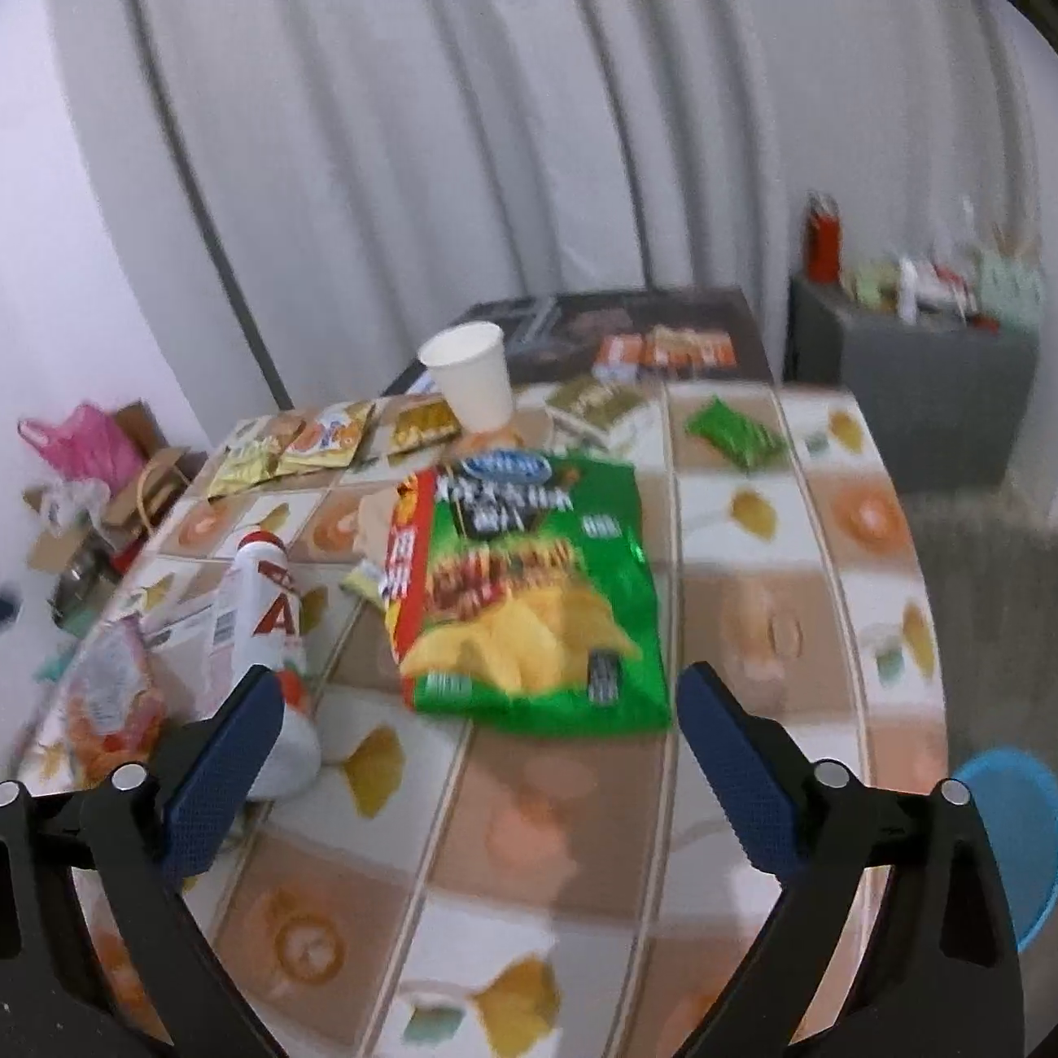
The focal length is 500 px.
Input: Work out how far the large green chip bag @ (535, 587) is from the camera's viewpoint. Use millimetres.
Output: 247 millimetres
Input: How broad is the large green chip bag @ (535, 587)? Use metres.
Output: 0.150 metres
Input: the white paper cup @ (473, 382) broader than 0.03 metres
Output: Yes
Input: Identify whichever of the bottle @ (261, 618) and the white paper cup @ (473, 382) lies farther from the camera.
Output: The white paper cup
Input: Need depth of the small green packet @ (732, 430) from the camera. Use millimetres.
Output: 333 millimetres
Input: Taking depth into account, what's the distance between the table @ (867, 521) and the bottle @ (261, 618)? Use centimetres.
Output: 38.5 centimetres
